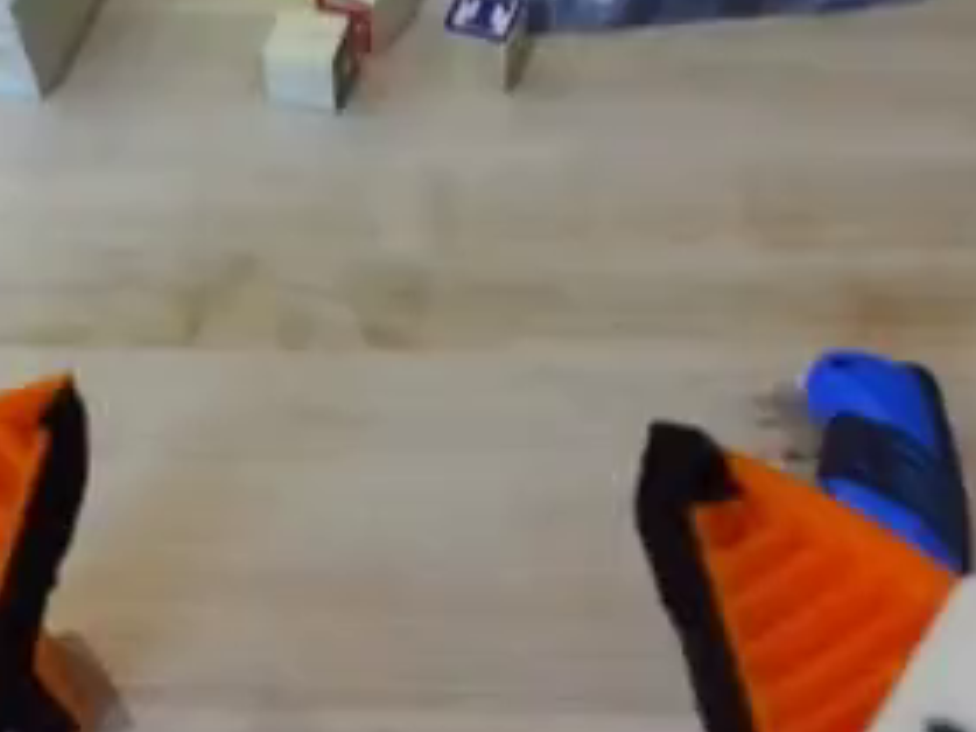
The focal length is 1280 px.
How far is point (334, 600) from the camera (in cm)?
43.0
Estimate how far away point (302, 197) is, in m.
0.52
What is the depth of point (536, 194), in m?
0.52
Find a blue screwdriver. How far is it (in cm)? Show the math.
Location: (886, 446)
Opposite edges: (815, 473), (957, 452)
Apparent span = √((957 − 815)² + (473 − 452)²) = 144 px
True span ≈ 4.5 cm
Depth = focal length × true span ÷ apparent span = 1280 × 4.5 ÷ 144 = 40.0 cm
